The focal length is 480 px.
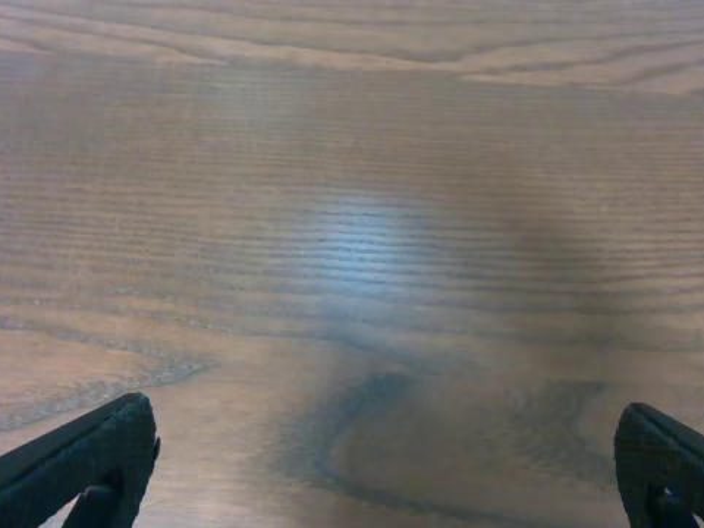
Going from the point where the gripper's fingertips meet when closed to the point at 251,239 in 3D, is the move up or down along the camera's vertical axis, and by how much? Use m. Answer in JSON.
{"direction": "up", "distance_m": 0.046}

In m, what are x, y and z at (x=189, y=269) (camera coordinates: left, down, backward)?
(0.071, 0.002, -0.215)

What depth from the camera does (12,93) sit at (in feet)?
0.885

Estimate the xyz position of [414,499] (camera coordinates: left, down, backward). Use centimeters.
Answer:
(-2.2, 8.4, -16.9)

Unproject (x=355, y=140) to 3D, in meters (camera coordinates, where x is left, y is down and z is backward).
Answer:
(-0.002, -0.066, -0.254)

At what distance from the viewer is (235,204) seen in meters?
0.233

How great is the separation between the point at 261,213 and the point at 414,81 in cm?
12.5

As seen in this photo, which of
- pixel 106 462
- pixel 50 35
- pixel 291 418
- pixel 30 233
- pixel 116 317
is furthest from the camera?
pixel 50 35

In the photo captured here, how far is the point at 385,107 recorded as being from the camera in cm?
26.6

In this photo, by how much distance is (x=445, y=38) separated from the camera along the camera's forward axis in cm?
29.8

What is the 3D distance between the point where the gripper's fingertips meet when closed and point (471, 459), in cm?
9.7

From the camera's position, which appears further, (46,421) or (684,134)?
(684,134)

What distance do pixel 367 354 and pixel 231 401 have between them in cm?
5.6

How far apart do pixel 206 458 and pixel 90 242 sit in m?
0.113

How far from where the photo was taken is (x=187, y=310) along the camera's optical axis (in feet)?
0.674

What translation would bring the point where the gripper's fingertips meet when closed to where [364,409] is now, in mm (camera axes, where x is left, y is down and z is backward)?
(1, 22, -90)

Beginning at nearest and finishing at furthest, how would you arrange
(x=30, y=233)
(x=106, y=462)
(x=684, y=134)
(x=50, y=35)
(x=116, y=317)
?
(x=106, y=462) < (x=116, y=317) < (x=30, y=233) < (x=684, y=134) < (x=50, y=35)

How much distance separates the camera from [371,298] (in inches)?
8.17

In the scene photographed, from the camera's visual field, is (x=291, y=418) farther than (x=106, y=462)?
Yes

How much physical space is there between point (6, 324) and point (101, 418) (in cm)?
15.3

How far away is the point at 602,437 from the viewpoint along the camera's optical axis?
0.584 feet

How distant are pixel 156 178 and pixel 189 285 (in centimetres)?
6.5

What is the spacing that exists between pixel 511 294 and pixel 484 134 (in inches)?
3.84

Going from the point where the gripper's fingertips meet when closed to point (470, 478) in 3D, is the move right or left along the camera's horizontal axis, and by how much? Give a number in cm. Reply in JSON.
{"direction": "right", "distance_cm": 3.8}

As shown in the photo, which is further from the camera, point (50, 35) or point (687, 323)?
point (50, 35)

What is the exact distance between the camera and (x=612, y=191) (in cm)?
23.7

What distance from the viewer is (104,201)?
0.233 metres
